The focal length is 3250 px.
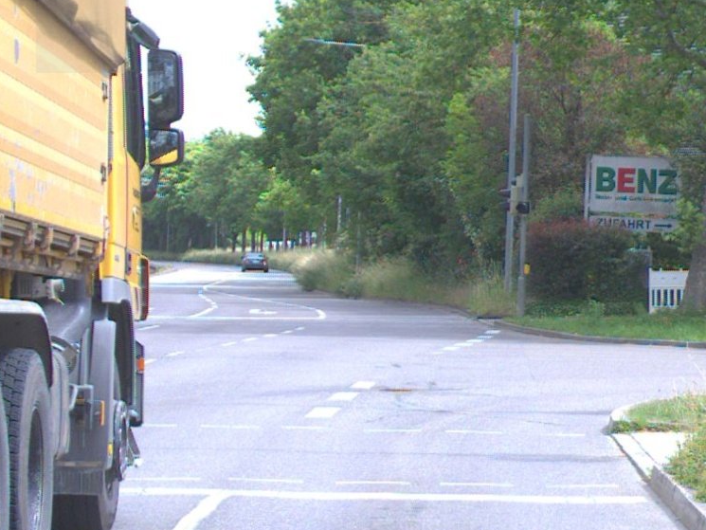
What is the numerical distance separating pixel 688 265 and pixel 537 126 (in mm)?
7065

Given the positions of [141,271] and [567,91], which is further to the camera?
[567,91]

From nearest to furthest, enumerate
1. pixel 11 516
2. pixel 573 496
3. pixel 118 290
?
pixel 11 516 → pixel 118 290 → pixel 573 496

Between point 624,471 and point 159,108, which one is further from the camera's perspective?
point 624,471

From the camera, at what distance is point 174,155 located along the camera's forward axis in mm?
18051

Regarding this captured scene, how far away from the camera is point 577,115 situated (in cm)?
7592

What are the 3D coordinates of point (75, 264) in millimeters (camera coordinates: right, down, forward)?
(-1213, -2, 14291)

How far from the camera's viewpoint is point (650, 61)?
76.1 metres

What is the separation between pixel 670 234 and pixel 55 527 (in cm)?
5886

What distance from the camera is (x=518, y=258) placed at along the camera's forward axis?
7905cm

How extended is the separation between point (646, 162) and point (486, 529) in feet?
178

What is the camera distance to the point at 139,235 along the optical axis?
16614 millimetres

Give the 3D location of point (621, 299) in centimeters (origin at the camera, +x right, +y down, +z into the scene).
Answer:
(583, 73, 7061)

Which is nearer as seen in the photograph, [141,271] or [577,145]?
[141,271]

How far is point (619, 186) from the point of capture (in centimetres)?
7204

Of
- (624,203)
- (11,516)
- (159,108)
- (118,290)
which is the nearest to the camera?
(11,516)

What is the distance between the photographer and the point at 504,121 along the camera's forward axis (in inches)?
3025

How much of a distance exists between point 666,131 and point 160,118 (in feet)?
161

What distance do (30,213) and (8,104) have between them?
809 mm

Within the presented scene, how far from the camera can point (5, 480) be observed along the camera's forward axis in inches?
490

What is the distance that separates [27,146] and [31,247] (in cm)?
83

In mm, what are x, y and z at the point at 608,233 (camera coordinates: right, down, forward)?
(5575, -681, 70602)

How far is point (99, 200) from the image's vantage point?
14.8 m
